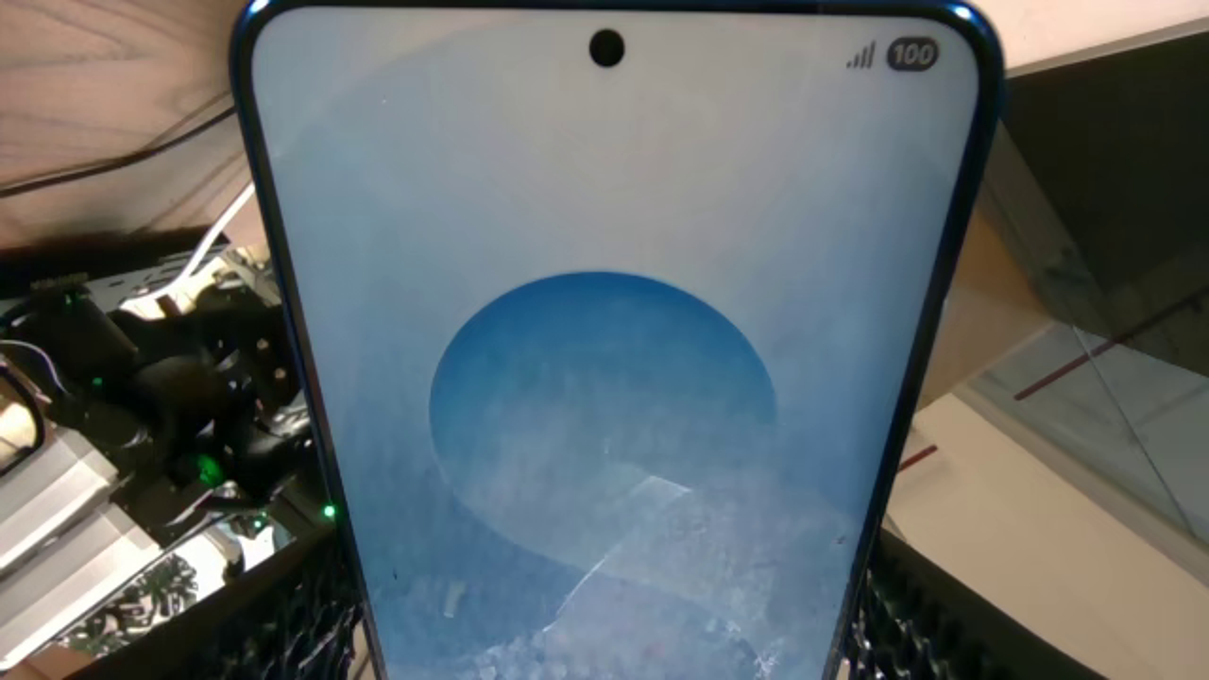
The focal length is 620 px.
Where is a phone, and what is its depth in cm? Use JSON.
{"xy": [618, 201], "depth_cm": 6.8}
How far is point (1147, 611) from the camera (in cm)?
172.8
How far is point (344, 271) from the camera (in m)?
0.07
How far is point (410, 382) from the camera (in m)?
0.08
